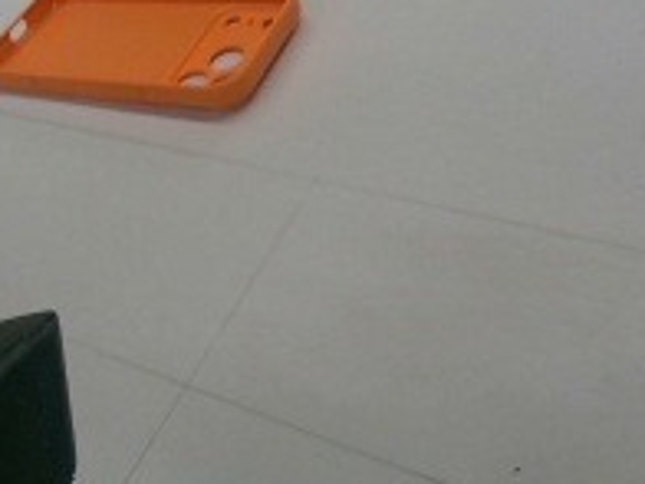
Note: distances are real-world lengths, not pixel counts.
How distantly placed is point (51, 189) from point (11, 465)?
0.247m

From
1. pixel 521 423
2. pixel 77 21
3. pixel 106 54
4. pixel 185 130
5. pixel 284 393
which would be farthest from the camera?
pixel 77 21

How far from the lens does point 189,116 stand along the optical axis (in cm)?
31.5

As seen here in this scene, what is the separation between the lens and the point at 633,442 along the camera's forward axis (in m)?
0.186

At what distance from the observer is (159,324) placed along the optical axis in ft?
0.817

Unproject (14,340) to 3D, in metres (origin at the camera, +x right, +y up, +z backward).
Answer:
(-0.035, -0.011, -0.082)

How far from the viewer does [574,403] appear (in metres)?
0.197

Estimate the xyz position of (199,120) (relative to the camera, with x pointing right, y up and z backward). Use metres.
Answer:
(-0.052, 0.051, -0.312)

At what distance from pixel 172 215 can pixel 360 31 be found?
121 mm

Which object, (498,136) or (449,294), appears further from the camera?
(498,136)

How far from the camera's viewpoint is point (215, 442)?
0.215 metres

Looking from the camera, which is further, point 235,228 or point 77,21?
point 77,21

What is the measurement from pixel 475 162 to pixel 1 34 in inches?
10.05

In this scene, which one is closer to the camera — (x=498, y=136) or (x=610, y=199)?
(x=610, y=199)

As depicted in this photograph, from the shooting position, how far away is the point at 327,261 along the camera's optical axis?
9.82 inches

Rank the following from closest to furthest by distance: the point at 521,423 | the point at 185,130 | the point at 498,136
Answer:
the point at 521,423
the point at 498,136
the point at 185,130

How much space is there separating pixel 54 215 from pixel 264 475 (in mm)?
151

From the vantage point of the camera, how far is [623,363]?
0.201 metres

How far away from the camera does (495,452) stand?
0.634 feet

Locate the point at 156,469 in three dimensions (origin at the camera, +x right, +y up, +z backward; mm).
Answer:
(-50, -69, -214)

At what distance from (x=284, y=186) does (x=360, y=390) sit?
0.309 ft

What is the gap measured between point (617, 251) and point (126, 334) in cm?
16.6

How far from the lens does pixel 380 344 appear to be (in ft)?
0.734
